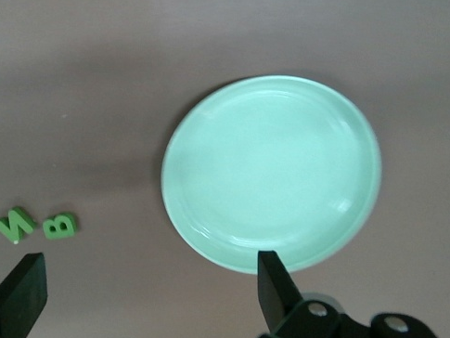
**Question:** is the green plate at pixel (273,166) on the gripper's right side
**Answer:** Yes

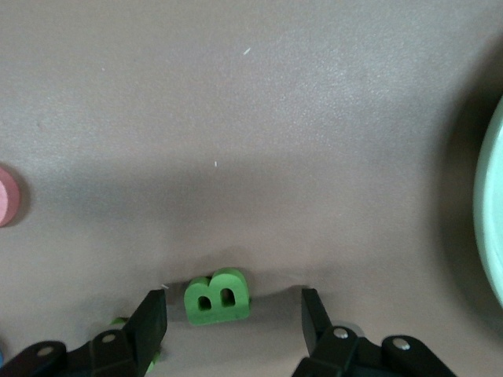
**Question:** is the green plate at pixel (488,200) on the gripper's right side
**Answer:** Yes

